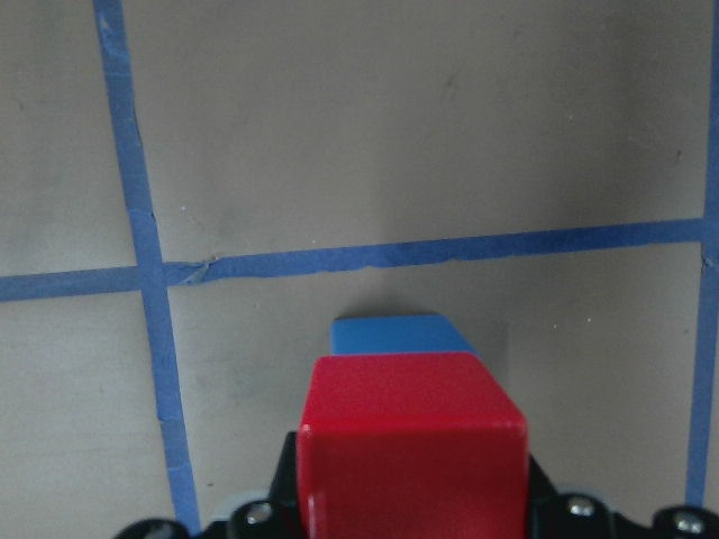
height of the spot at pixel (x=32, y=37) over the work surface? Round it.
The spot at pixel (x=32, y=37) is 0.00 m above the work surface.
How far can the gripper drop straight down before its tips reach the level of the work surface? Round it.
The fingertips are 0.06 m off the work surface.
